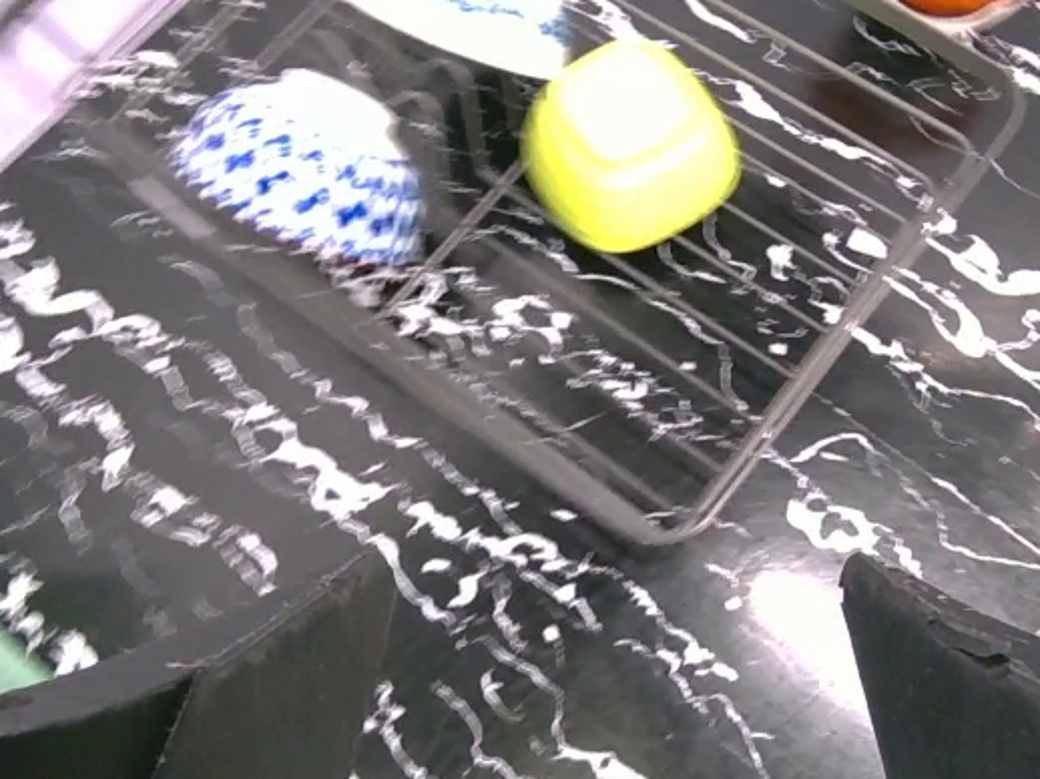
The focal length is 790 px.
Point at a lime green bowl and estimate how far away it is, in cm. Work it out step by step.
Position in the image: (629, 141)
Edges: (570, 64), (681, 230)
Size in the image = sqrt((681 - 570)^2 + (230 - 64)^2) = 200 px
Actual size: about 9.8 cm
Distance = focal length * actual size / size in the image = 790 * 9.8 / 200 = 38.7 cm
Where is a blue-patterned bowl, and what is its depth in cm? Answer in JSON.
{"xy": [298, 155], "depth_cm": 33.4}
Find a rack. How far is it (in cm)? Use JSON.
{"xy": [601, 370], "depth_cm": 41.9}
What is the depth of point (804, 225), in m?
0.43
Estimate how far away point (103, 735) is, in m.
0.07
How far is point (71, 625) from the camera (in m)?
0.40
